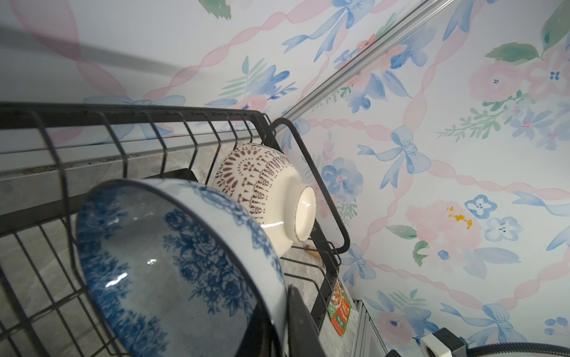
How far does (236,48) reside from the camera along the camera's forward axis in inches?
12.28

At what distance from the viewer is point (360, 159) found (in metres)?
0.678

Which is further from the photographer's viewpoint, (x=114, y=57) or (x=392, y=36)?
(x=392, y=36)

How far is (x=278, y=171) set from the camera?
161 millimetres

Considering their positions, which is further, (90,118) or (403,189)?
(403,189)

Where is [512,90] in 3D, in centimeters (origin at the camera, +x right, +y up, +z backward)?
(55.5, 20.6, -47.7)

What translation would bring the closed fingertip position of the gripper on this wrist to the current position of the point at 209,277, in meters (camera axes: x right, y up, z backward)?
(-0.045, -0.006, -0.030)

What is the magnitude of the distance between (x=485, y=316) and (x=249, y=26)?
961 millimetres

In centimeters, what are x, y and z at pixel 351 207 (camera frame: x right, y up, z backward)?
(26.1, -8.8, -73.1)

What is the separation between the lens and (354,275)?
0.795m

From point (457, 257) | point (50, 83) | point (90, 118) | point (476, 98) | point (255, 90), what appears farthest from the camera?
point (457, 257)

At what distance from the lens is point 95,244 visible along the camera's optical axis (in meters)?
0.106

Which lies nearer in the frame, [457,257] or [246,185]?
[246,185]

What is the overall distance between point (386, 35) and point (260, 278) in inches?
27.23

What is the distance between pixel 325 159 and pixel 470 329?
69.3 centimetres

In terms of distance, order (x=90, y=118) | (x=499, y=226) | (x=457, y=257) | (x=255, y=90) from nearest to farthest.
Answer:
(x=90, y=118) < (x=255, y=90) < (x=499, y=226) < (x=457, y=257)

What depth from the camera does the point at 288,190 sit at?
16.1 centimetres

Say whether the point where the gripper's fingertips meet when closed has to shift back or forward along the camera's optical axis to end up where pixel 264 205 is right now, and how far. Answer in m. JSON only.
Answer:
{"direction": "forward", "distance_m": 0.055}

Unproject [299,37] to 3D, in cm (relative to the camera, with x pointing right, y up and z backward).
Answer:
(3.4, 25.1, -37.0)

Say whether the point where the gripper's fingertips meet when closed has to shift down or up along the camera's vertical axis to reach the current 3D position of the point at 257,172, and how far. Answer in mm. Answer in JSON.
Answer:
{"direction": "up", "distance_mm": 57}

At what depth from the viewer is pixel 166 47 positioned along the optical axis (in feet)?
0.808

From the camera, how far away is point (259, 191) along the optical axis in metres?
0.150

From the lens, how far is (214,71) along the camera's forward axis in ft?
1.089

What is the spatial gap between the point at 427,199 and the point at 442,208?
0.046m

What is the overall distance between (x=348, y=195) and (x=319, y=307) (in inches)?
22.90

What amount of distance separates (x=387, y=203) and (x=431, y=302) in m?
0.355

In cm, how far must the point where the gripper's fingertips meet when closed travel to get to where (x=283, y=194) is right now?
7.6
